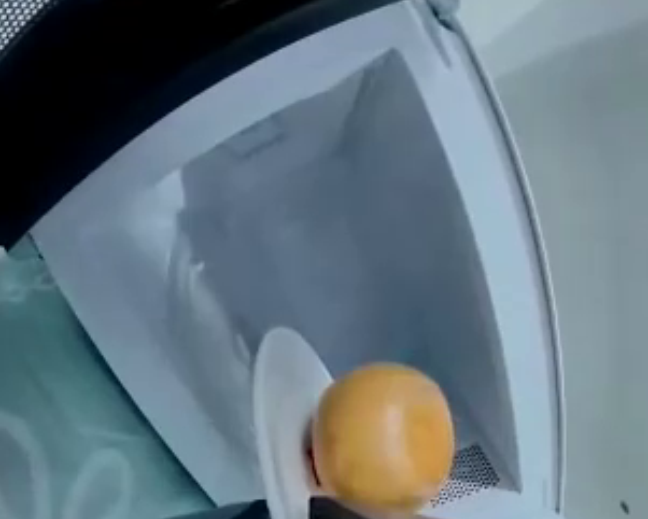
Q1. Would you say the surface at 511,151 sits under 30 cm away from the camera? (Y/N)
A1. Y

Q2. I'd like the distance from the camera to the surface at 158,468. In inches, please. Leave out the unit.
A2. 6.4

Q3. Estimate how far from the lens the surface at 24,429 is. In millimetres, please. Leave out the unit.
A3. 99

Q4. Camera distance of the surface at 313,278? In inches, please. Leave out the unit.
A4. 16.6

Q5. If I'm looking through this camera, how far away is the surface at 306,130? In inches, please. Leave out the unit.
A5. 12.7

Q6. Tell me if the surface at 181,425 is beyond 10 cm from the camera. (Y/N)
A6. Y

